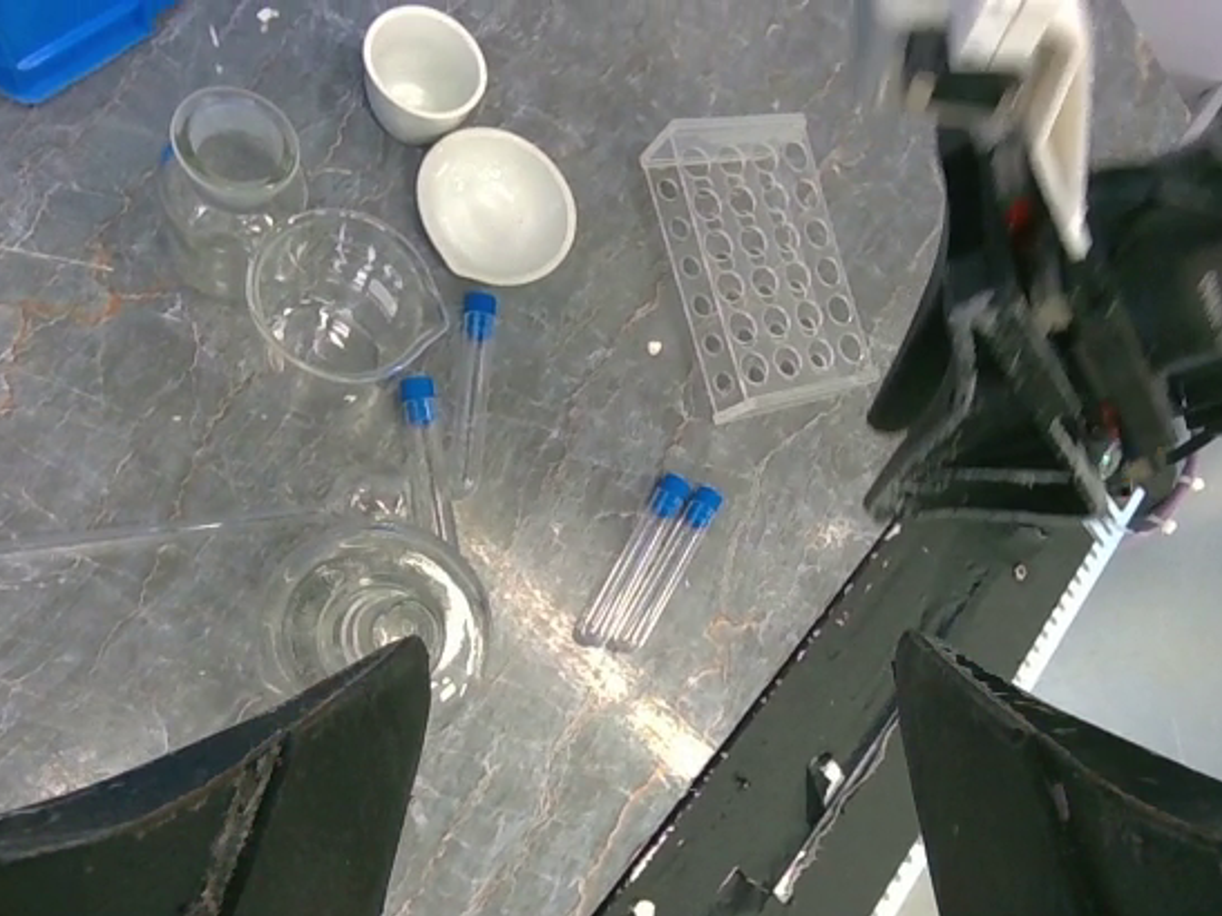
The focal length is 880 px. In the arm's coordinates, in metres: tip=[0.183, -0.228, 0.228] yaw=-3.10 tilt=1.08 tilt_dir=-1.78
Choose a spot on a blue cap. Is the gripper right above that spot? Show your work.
Blue cap: at (416, 389)
Where the gripper would land: (430, 661)
Gap right in the picture ≈ -0.011 m
Gap up in the picture ≈ 0.106 m
Picture right, in the arm's axes = (cos(yaw), sin(yaw)) = (cos(-3.10), sin(-3.10)) = (-0.999, -0.042)
Picture up, in the arm's axes = (-sin(yaw), cos(yaw)) = (0.042, -0.999)
Move = gap right × picture right + gap up × picture up = -0.011 × (-0.999, -0.042) + 0.106 × (0.042, -0.999) = (0.015, -0.105) m
New position = tip + move = (0.183, -0.228) + (0.015, -0.105) = (0.198, -0.333) m
Distance to move = √(0.015² + (-0.105)²) = 0.106 m
Lined up (within 0.02 m)? 0.106 ≥ 0.02, so no
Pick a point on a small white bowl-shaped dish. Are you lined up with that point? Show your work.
Small white bowl-shaped dish: at (494, 202)
Where the gripper would land: (430, 661)
Gap right in the picture ≈ 0.016 m
Gap up in the picture ≈ 0.188 m
Picture right, in the arm's axes = (cos(yaw), sin(yaw)) = (cos(-3.10), sin(-3.10)) = (-0.999, -0.042)
Picture up, in the arm's axes = (-sin(yaw), cos(yaw)) = (0.042, -0.999)
Move = gap right × picture right + gap up × picture up = 0.016 × (-0.999, -0.042) + 0.188 × (0.042, -0.999) = (-0.008, -0.188) m
New position = tip + move = (0.183, -0.228) + (-0.008, -0.188) = (0.175, -0.416) m
Distance to move = √((-0.008)² + (-0.188)²) = 0.188 m
Lined up (within 0.02 m)? 0.188 ≥ 0.02, so no
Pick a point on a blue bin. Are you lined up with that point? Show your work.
Blue bin: at (34, 45)
Where the gripper would land: (430, 661)
Gap right in the picture ≈ -0.141 m
Gap up in the picture ≈ 0.200 m
Picture right, in the arm's axes = (cos(yaw), sin(yaw)) = (cos(-3.10), sin(-3.10)) = (-0.999, -0.042)
Picture up, in the arm's axes = (-sin(yaw), cos(yaw)) = (0.042, -0.999)
Move = gap right × picture right + gap up × picture up = -0.141 × (-0.999, -0.042) + 0.200 × (0.042, -0.999) = (0.149, -0.194) m
New position = tip + move = (0.183, -0.228) + (0.149, -0.194) = (0.332, -0.422) m
Distance to move = √(0.149² + (-0.194)²) = 0.245 m
Lined up (within 0.02 m)? 0.245 ≥ 0.02, so no
